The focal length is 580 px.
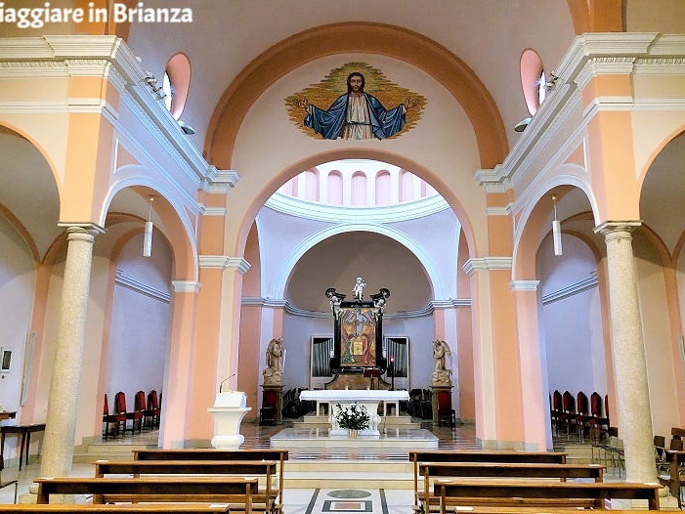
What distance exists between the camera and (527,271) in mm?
11031

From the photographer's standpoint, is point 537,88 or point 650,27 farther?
point 537,88

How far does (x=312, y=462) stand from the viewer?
30.9 feet

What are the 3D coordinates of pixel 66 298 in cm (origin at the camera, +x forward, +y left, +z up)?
(697, 327, -49)

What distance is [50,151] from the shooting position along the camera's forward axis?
7343mm

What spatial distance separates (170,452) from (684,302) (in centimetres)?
1014

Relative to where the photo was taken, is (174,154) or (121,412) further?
(121,412)

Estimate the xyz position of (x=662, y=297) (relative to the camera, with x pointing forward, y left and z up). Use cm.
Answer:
(1192, -655, -83)

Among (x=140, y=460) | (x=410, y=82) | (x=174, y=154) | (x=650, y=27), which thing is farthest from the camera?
(x=410, y=82)

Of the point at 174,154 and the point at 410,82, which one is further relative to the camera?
the point at 410,82

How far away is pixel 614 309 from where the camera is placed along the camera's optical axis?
6.98 metres

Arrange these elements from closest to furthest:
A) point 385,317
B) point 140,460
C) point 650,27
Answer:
point 140,460 → point 650,27 → point 385,317

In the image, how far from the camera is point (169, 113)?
946 centimetres

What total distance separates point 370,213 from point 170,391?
10377mm

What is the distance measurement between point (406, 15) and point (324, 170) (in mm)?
9307

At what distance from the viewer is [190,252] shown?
11.3 m

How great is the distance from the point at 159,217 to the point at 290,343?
1088cm

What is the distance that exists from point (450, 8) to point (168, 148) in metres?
5.62

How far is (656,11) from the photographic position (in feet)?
25.3

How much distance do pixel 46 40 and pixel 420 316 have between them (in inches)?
618

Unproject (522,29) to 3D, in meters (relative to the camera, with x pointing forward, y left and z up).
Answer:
(9.51, -2.94, 3.71)

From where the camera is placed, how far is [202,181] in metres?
11.9

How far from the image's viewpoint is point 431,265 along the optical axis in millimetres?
18990
